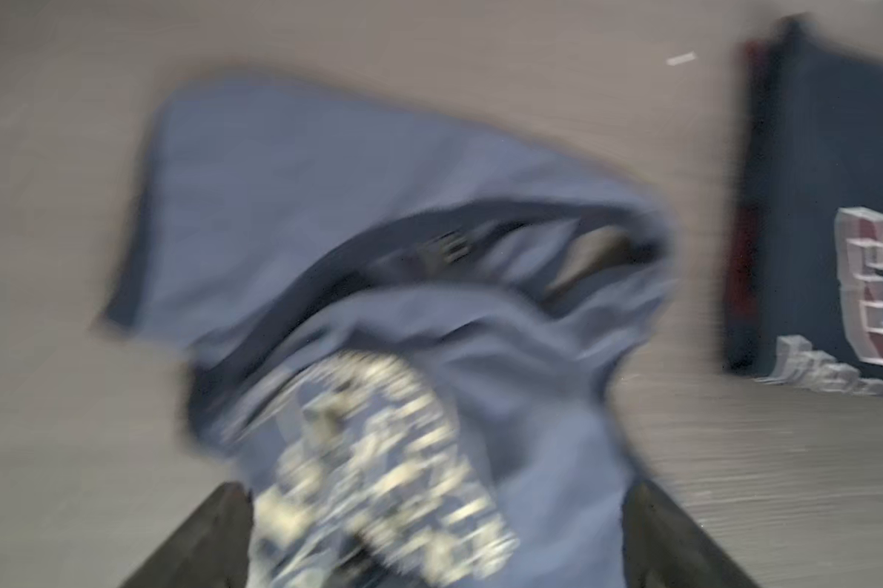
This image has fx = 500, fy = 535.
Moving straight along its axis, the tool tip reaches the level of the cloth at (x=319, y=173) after 221 millimetres.
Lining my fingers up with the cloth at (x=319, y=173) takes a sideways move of 60 millimetres left.
